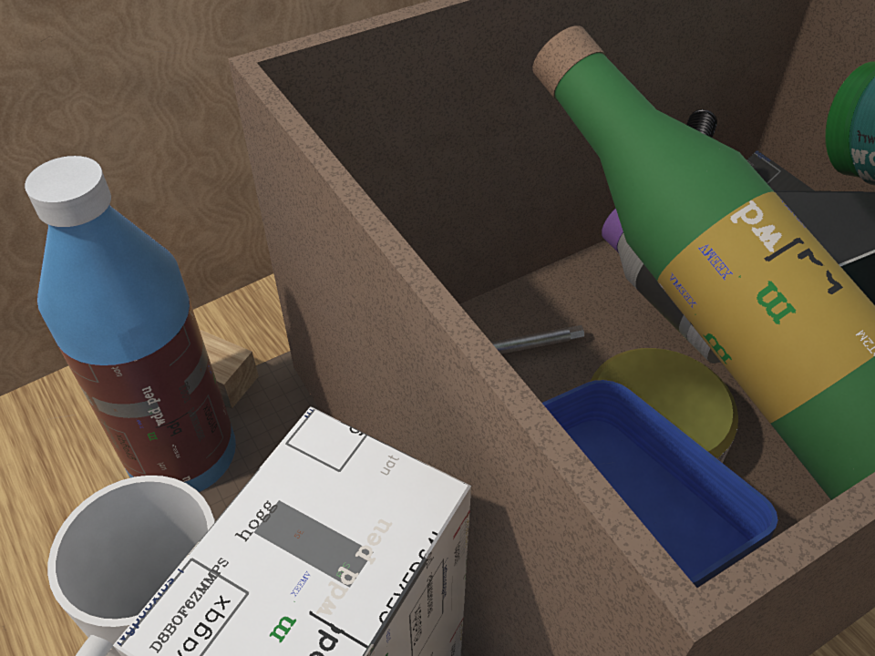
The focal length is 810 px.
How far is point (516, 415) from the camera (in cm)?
23.4
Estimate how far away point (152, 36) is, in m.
0.778
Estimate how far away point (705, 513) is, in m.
0.398
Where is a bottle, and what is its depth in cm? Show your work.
Pixel: (732, 264)
Edges: (666, 291), (781, 200)
Apparent size = √((781 - 666)² + (291 - 200)²) = 147 px
True size ≈ 5.8 cm
Depth = focal length · true size / apparent size = 810 · 5.8 / 147 = 32.0 cm
